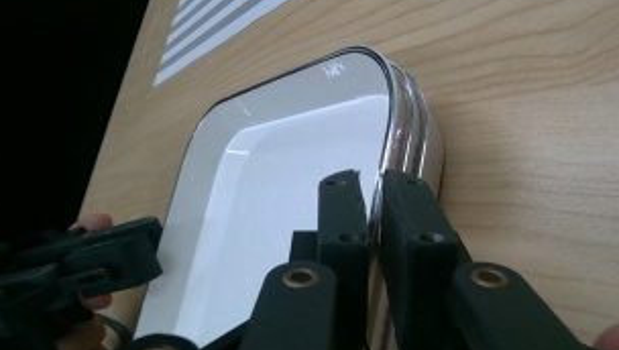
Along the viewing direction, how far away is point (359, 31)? 19.9 centimeters.
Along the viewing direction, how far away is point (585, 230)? 10.0 centimeters.
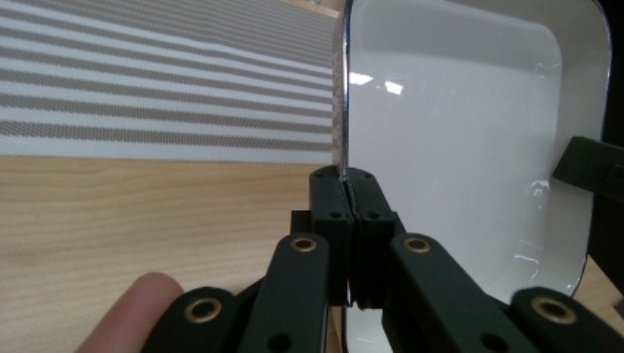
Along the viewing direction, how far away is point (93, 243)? 16.5 centimeters.
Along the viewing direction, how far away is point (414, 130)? 15.7 centimeters.
